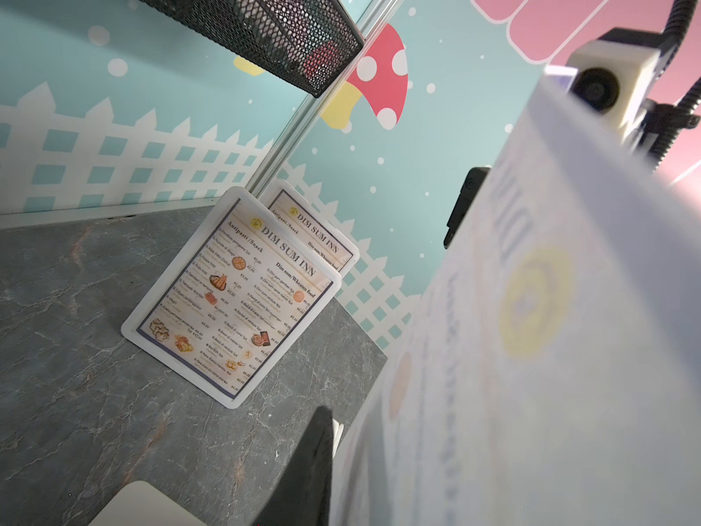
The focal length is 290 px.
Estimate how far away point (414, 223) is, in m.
0.703
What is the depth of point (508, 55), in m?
0.581
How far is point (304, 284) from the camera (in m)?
0.363
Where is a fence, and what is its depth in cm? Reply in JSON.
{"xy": [23, 158], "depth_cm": 34.0}
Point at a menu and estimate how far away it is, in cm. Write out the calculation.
Pixel: (233, 303)
Edges: (180, 363), (289, 232)
Span in the image = √((289 - 180)² + (363 - 232)²) = 170 px
Actual span ≈ 20.8 cm
Depth = focal length · actual span / span in the image = 290 · 20.8 / 170 = 35.5 cm
